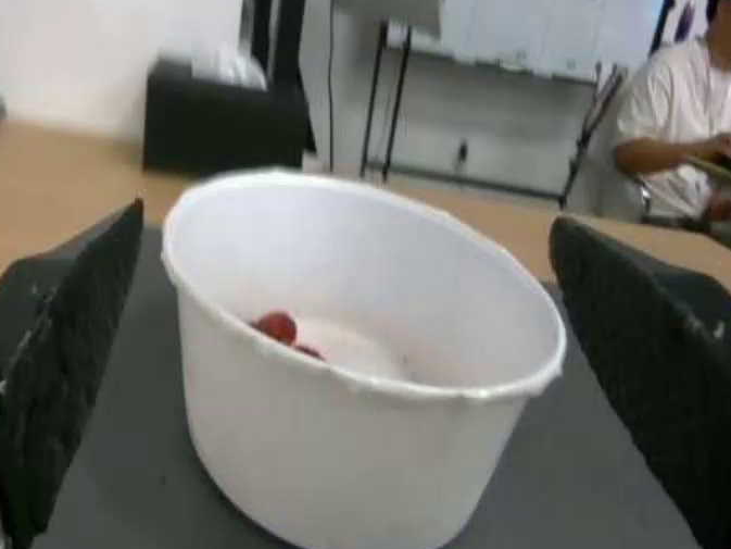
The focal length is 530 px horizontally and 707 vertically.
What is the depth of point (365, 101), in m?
3.207
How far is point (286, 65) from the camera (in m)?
0.917
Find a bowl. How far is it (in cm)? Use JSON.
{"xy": [360, 386], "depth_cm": 22.2}
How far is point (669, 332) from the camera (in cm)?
8.9
